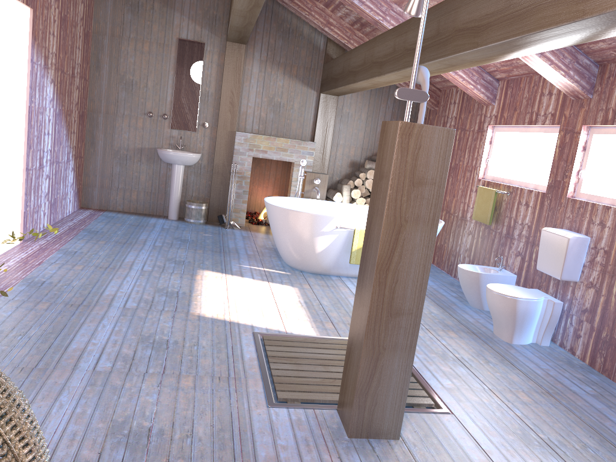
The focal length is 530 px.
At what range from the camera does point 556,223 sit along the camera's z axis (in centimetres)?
446

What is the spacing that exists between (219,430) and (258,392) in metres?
0.43

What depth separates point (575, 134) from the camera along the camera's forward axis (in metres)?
4.34

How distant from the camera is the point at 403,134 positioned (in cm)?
227

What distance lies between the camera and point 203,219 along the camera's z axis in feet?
23.8

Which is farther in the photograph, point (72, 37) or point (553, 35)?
point (72, 37)

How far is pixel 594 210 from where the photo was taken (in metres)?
4.03

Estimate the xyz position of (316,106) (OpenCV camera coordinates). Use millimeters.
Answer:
(124, -1771, 7605)

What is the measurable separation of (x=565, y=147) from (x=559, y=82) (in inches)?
21.4

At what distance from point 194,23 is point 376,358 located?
602 centimetres

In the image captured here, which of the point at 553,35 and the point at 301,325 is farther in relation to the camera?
the point at 301,325

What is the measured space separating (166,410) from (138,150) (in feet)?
17.8

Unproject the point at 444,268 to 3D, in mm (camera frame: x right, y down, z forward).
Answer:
(1654, 454, 6448)

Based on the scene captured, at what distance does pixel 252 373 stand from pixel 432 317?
204 centimetres

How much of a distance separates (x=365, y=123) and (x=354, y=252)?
3.15 meters

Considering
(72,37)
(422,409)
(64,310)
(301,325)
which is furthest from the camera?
(72,37)

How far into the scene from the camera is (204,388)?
2.79 m

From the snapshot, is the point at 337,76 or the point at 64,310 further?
the point at 337,76

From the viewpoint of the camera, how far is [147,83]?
7.15 metres

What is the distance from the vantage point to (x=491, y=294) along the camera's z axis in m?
4.16

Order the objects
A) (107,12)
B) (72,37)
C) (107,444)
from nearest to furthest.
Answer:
(107,444) → (72,37) → (107,12)

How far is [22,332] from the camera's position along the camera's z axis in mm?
3150

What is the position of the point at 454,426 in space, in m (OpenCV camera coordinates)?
(0.76, 1.01, 2.75)
